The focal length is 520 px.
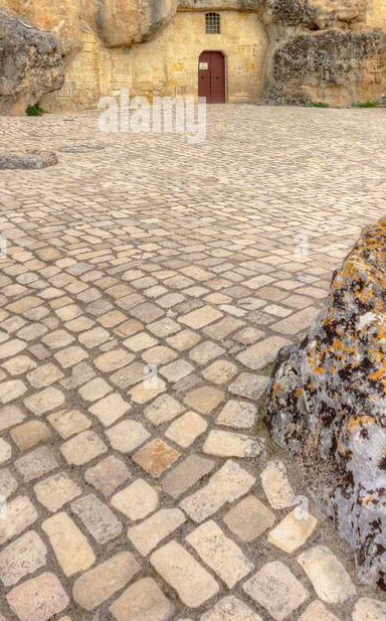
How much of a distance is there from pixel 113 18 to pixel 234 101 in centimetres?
655

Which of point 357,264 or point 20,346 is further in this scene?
point 20,346

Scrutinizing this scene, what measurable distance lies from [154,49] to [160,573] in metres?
20.5

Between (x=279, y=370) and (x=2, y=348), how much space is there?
197 centimetres

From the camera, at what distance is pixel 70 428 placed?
324cm

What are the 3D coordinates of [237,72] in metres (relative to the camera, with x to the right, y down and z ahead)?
(1.99, -10.16, 20.66)

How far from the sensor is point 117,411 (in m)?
3.33

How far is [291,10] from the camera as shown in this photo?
18.4 m

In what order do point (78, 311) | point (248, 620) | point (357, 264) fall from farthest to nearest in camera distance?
1. point (78, 311)
2. point (357, 264)
3. point (248, 620)

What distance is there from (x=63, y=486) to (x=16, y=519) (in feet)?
0.85

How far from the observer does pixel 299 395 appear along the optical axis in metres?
2.96

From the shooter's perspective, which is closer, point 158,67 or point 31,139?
point 31,139

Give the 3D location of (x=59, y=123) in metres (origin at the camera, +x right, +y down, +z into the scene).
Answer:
(-3.83, -5.33, 13.82)

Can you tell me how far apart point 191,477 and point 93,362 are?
1082mm

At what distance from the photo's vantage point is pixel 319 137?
1308cm

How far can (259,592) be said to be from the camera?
99.3 inches

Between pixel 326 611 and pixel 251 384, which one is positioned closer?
pixel 326 611

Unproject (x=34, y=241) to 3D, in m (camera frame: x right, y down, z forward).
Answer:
(-1.69, -0.76, 5.44)

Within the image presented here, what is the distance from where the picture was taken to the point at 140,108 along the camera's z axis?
1937cm

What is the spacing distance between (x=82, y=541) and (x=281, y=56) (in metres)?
20.3

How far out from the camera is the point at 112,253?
17.1 ft

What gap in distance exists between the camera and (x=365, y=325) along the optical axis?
8.84ft

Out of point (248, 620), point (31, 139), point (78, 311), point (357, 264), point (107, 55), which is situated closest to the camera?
point (248, 620)
